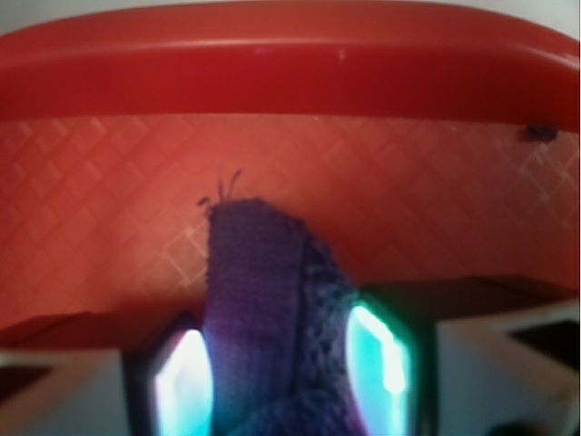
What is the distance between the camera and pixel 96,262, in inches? Roughly 2.9 inches.
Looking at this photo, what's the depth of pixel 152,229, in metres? I'd estimate 0.073 metres.
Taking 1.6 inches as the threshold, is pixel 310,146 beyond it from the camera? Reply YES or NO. YES
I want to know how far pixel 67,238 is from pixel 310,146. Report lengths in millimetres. I get 66 millimetres.
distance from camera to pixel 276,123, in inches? Looks like 2.8 inches.
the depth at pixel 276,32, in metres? It's about 0.054 metres away.
